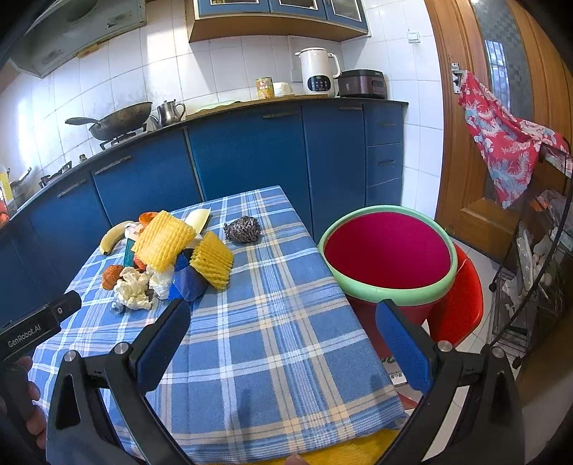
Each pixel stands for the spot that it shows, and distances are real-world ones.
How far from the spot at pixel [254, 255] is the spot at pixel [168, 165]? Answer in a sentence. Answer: Taking depth into account, the spot at pixel [168, 165] and the spot at pixel [254, 255] are 55.8cm apart.
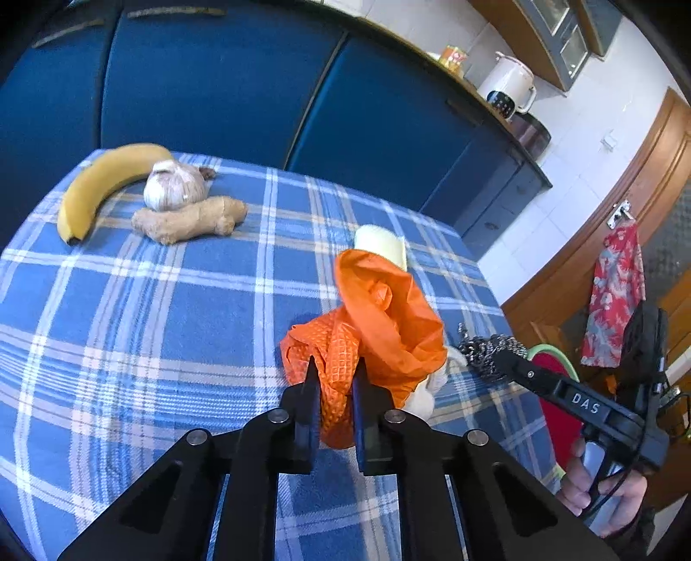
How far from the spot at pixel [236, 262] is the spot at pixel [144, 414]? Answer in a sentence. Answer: Taking depth into account, the spot at pixel [144, 414] and the spot at pixel [236, 262] are 12.0cm apart.
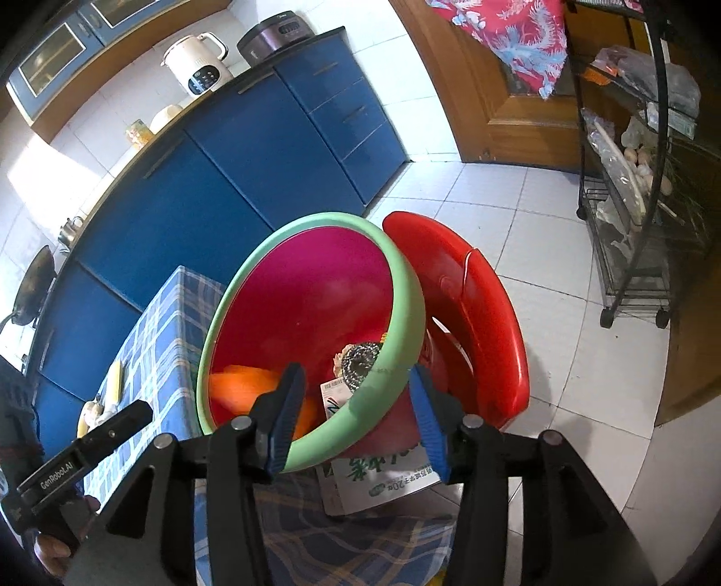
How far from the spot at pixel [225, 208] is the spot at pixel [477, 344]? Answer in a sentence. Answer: Taking depth into account, the spot at pixel [477, 344] and the spot at pixel [225, 208] are 77.1cm apart.
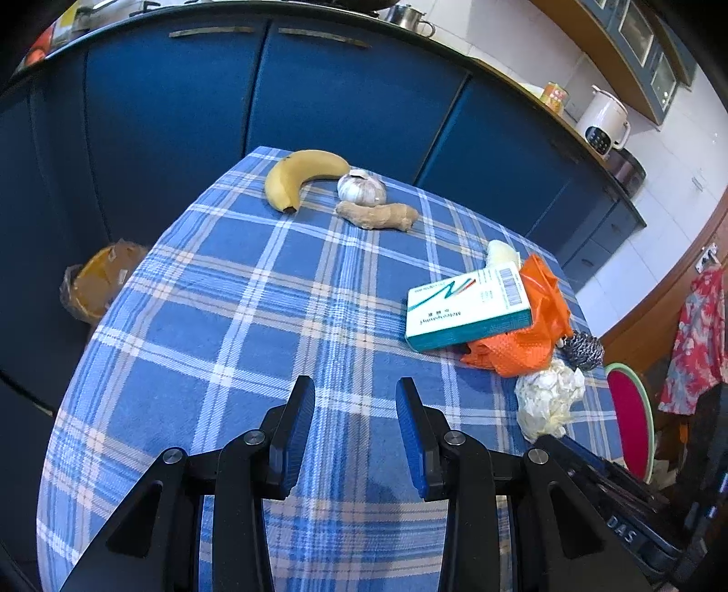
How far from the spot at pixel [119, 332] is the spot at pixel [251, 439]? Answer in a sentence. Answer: Taking depth into account, the spot at pixel [251, 439] and the spot at pixel [119, 332] are 14.2cm apart.
